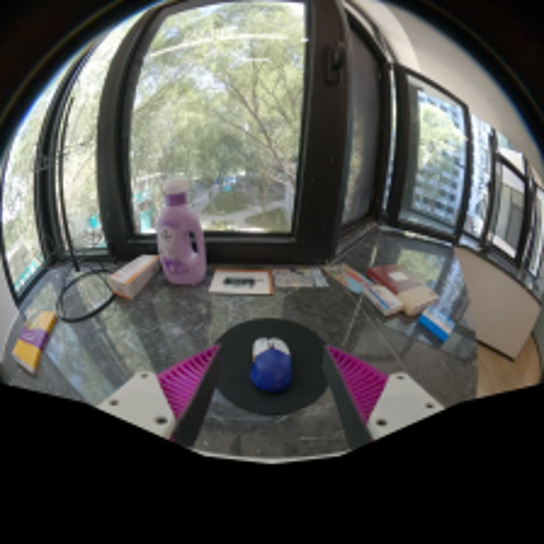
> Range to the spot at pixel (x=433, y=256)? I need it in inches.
The depth is 33.9 in.
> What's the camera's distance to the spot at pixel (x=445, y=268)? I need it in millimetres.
It's 749 mm away.
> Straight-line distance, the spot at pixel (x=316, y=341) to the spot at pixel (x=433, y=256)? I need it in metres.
Around 0.905 m.
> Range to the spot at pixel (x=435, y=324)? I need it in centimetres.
39.8 cm.
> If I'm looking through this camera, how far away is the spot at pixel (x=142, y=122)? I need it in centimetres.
41.8 cm.
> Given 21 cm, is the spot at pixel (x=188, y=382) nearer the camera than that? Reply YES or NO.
YES
